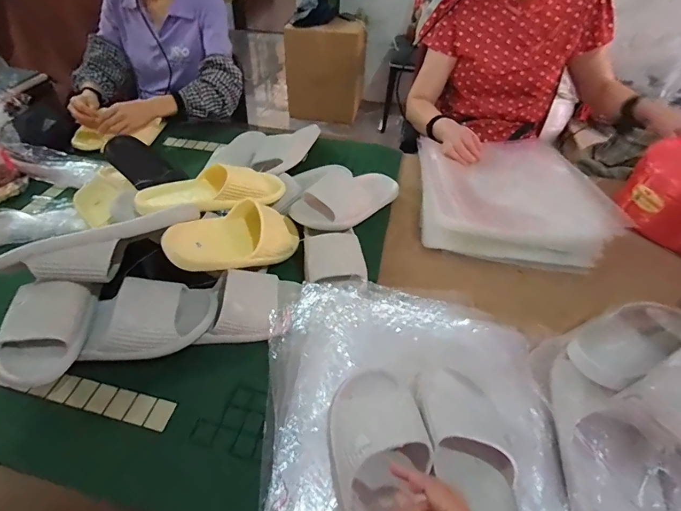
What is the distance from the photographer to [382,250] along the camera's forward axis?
730 millimetres

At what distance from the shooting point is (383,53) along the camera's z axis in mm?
2228

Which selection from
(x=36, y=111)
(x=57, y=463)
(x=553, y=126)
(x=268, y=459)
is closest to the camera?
(x=268, y=459)

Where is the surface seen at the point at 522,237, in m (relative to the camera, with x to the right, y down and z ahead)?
(0.326, -0.033, 0.711)

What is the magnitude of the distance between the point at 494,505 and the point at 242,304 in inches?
15.77

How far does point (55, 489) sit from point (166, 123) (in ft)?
2.881

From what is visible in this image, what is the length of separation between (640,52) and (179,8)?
213.4 centimetres

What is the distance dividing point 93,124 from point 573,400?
43.09 inches

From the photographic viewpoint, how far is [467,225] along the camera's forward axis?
720 mm

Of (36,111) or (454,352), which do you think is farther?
(36,111)

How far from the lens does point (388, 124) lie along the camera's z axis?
2.194 m

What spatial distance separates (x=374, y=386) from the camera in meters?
0.524

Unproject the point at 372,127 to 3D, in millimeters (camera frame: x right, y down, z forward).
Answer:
(183, -738, 2230)

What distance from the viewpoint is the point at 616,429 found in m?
0.450

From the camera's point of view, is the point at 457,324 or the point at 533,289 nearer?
the point at 457,324

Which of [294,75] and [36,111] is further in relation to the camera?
[294,75]

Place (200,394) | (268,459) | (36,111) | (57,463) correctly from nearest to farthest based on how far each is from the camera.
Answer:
(268,459)
(200,394)
(57,463)
(36,111)

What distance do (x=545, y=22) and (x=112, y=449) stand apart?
1.291 metres

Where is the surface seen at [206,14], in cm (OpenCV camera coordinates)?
(-35.6, -63.7, 100.0)

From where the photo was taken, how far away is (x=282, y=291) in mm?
596

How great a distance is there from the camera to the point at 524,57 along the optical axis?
985 mm

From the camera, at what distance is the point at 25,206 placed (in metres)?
0.774

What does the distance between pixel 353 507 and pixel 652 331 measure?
1.368 ft
